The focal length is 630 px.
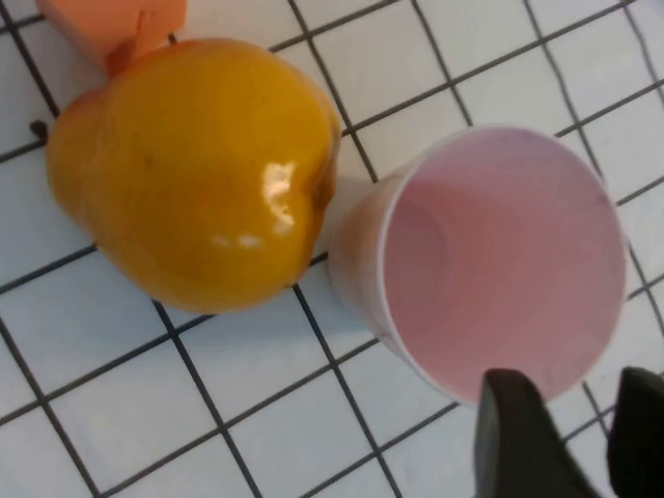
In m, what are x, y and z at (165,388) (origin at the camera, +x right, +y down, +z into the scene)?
(-0.063, 0.050, 0.236)

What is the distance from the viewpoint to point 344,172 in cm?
25.6

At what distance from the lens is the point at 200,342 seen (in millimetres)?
240

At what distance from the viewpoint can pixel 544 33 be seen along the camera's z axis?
11.16 inches

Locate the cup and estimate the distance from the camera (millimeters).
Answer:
[503,259], 234 millimeters

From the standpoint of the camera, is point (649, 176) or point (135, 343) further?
point (649, 176)

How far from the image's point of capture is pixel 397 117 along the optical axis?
0.264m

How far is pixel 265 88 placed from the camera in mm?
171

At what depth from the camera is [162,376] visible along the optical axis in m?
0.236

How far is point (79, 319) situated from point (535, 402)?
0.178 metres

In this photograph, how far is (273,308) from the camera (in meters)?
0.248

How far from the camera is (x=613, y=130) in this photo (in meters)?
0.292

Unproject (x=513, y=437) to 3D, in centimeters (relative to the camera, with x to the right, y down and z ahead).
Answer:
(2.5, 2.5, 8.7)

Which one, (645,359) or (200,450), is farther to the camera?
(645,359)

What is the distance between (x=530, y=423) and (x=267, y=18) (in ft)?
0.664

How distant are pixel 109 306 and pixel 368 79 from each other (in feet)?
0.444

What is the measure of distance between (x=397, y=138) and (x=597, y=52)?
10.7 centimetres
